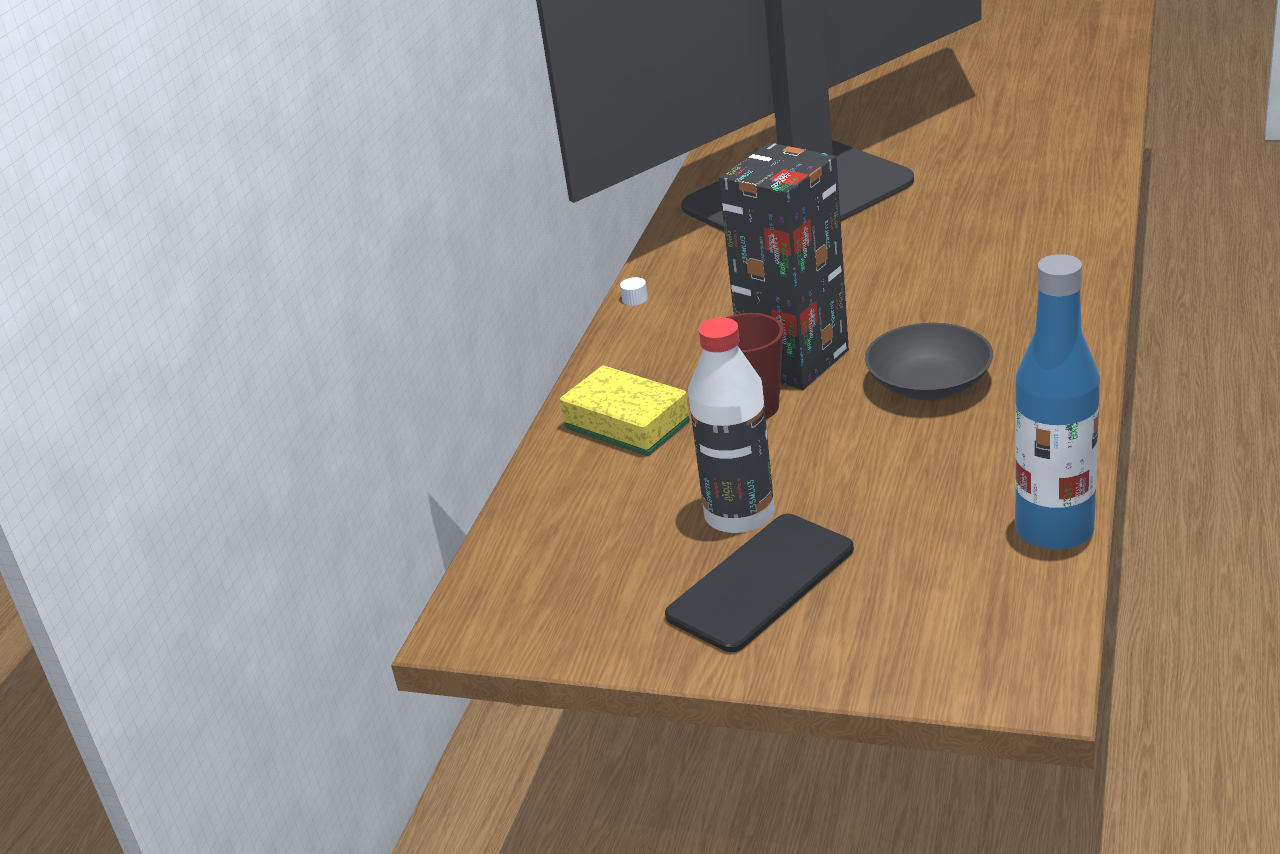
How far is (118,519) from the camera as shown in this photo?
1.40 m

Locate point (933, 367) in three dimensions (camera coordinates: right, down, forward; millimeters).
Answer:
(265, -54, 1475)

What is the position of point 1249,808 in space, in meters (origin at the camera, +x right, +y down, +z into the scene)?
(0.690, 0.432, 1.852)

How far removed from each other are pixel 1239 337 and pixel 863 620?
5.500ft

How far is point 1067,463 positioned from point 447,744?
1123 mm

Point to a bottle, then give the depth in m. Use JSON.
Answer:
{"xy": [1057, 416], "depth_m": 1.182}

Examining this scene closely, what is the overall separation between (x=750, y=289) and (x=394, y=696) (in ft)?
2.51

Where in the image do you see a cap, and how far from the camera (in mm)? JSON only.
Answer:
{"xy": [633, 291], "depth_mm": 1637}

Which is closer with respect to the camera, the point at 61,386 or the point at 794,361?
the point at 61,386

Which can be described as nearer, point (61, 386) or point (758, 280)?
point (61, 386)

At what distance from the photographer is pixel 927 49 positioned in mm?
2104

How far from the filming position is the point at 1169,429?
2.47m

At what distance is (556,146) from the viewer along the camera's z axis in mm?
2357

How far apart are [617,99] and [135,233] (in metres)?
0.48

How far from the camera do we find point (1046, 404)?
46.45 inches

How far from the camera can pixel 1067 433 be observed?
3.904 ft

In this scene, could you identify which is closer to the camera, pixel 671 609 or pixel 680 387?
pixel 671 609

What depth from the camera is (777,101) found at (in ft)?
5.63

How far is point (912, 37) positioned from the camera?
1816mm
